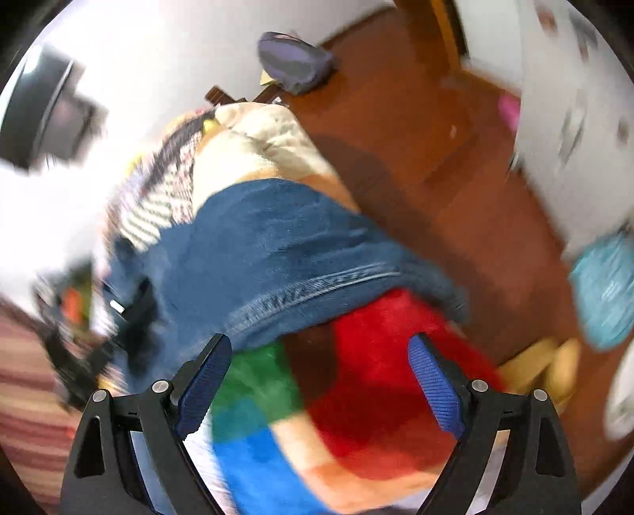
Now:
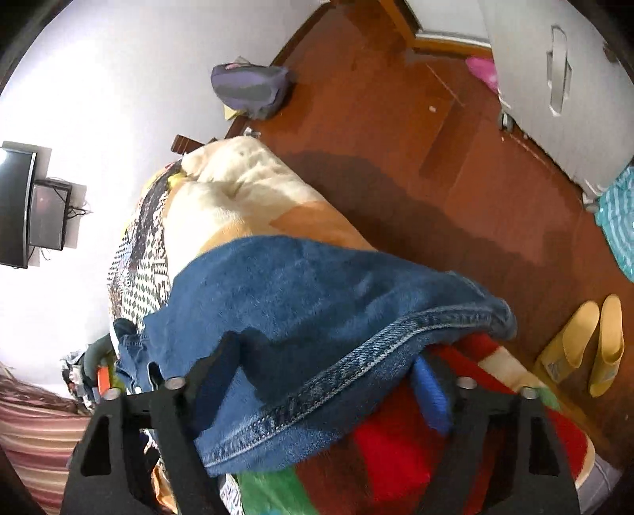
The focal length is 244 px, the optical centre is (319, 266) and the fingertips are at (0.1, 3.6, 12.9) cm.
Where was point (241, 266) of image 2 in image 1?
[273, 196]
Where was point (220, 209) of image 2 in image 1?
[260, 156]
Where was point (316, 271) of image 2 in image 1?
[328, 213]
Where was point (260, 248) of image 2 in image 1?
[289, 188]
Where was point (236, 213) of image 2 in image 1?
[272, 163]
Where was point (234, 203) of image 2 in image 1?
[267, 156]
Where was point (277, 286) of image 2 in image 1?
[298, 214]
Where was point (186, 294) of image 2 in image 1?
[221, 206]
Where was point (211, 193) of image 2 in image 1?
[252, 143]
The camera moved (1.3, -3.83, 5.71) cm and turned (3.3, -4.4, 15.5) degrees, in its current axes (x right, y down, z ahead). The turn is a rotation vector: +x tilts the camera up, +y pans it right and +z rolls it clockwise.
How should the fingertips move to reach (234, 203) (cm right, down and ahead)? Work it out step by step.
Match in image 1: (267, 156)
Lens distortion: small
Corrected for the turn = (267, 156) rotated by (-3.3, 4.4, -15.5) degrees = (263, 189)
Parallax in x = 263 - 234 = 29 px
Pixels from centre = 263 - 319 = -56 px
Depth = (focal length × move right - pixels from centre × move ahead) / parallax = (244 × 1.3 - (-56) × 5.71) / 29 = (317.2 - (-319.76)) / 29 = 636.96 / 29 = 22.0 cm
Right of the camera ≈ -8.2 cm
Down from the camera ≈ -6.1 cm
Offset = (right, down, depth) - fingertips = (-8.2, -6.1, 22.0) - (0.1, 3.6, 12.9) = (-8.3, -9.7, 9.1) cm
Between the fingers? no
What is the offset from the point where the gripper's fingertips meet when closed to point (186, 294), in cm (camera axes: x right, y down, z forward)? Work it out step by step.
Match in image 1: (221, 206)
Lens distortion: too large to triangulate
Estimated depth ≈ 15.8 cm
Right of the camera ≈ -9.7 cm
Down from the camera ≈ 2.0 cm
Offset = (right, down, depth) - fingertips = (-9.7, 2.0, 15.8) - (0.1, 3.6, 12.9) = (-9.8, -1.6, 2.9) cm
Between the fingers? no
